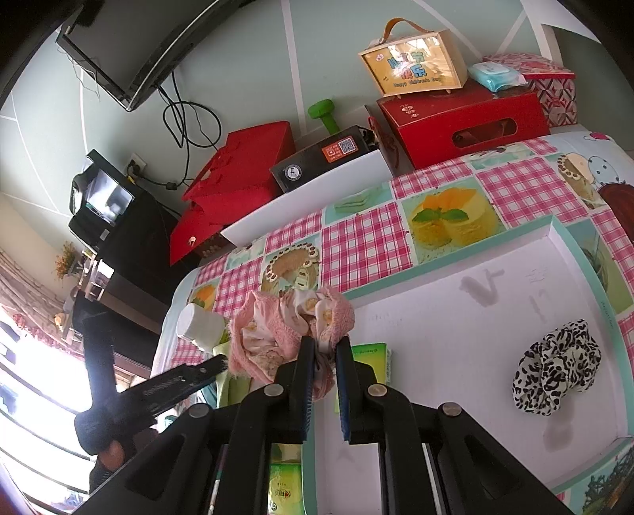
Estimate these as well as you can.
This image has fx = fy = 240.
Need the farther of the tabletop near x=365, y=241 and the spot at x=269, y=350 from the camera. The tabletop near x=365, y=241
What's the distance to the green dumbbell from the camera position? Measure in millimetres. 520 millimeters
